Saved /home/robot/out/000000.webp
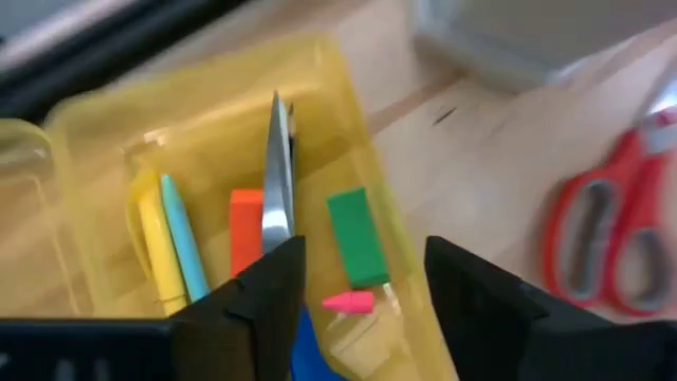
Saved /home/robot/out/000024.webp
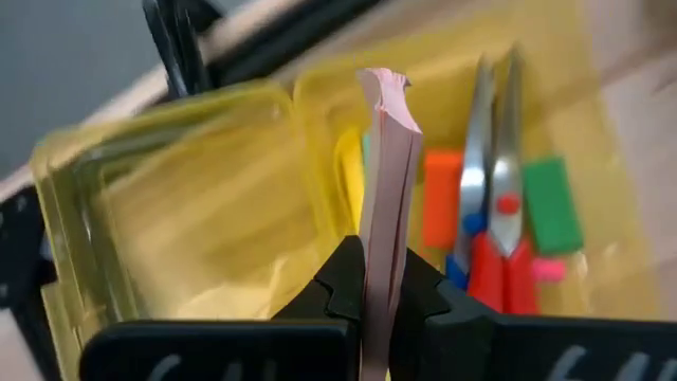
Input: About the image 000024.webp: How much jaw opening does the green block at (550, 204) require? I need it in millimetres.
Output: Best guess: 23mm.
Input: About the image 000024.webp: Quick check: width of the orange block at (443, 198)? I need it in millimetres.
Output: That'd be about 18mm.
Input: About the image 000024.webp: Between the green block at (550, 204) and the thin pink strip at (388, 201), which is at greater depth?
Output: The green block.
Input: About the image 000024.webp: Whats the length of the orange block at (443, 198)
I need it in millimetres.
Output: I'd say 52mm.
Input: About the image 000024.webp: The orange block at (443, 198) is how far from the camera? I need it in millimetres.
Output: It's about 175mm away.
